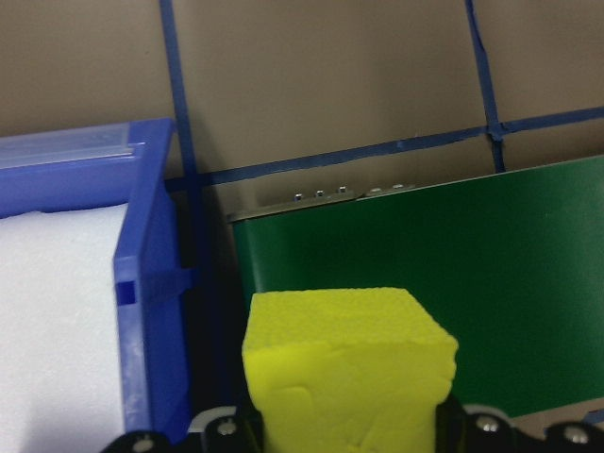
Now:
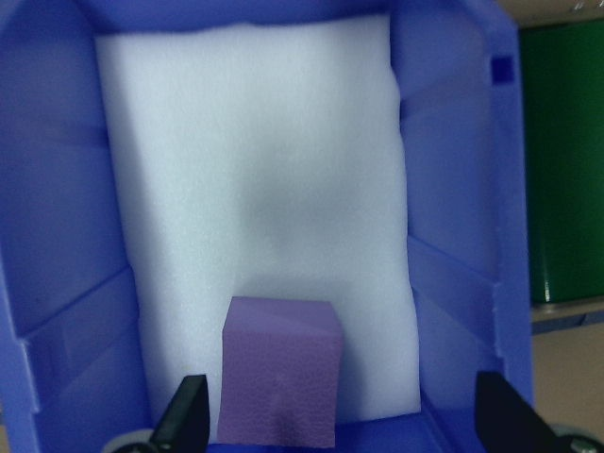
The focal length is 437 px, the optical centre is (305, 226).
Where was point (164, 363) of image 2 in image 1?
out of view
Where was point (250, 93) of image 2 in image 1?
[40, 272]
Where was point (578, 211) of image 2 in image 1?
hidden
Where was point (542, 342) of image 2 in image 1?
out of view
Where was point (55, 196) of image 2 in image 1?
out of view
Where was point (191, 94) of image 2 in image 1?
out of view
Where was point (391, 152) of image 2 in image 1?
hidden
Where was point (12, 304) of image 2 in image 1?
out of view
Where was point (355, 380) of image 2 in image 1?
out of view
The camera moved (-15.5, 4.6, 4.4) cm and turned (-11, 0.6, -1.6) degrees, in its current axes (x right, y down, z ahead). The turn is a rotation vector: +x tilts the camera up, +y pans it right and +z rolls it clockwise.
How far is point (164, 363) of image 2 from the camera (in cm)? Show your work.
Same point in image 1: out of view, so can't triangulate
Depth ≈ 26.8 cm
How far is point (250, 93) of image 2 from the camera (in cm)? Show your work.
Same point in image 1: (40, 272)
Lens distortion: small
With the camera's turn undone = (40, 272) rotated by (11, -0.6, 1.6) degrees = (34, 180)
Parallax in x = 34 - 250 = -216 px
Pixels from centre = 34 - 305 = -271 px
Depth = (focal length * move right - pixels from centre * move ahead) / parallax = (437 * (-15.5) - (-271) * 4.4) / (-216) = (-6773.5 - (-1192.4)) / (-216) = -5581.1 / (-216) = 25.8 cm
